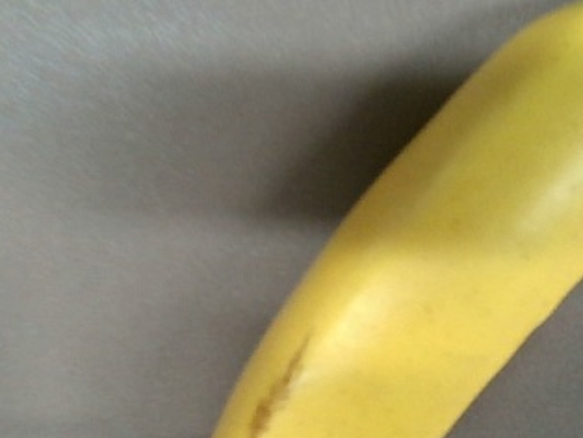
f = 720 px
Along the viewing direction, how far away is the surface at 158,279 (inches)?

The camera is 6.1 inches from the surface at 158,279.

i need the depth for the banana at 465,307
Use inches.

Close to 4.6 inches.

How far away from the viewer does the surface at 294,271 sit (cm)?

It's about 15.5 centimetres away.

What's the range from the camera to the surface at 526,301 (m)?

About 0.119 metres from the camera.

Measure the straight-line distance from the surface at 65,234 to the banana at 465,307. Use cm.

That's roughly 8.6 centimetres.

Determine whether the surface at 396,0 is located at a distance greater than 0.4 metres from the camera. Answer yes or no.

no

